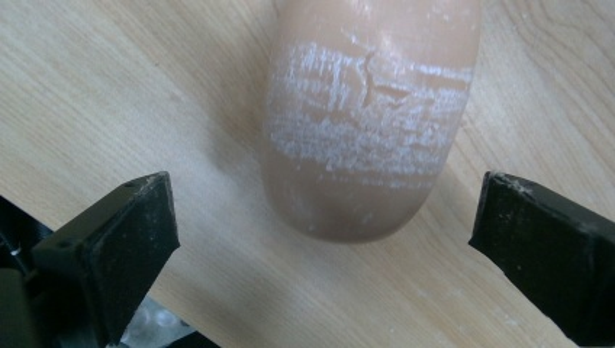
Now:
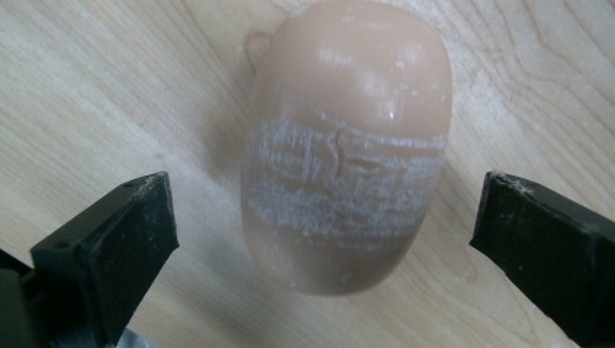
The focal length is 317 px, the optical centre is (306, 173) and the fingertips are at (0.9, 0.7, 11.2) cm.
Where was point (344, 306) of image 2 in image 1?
[347, 280]
